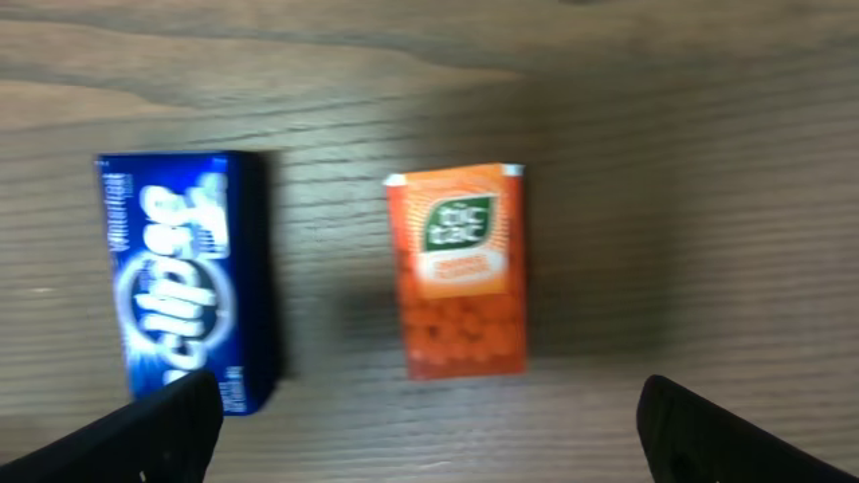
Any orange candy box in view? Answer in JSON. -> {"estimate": true}
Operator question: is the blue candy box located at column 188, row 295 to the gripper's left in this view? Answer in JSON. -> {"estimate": true}
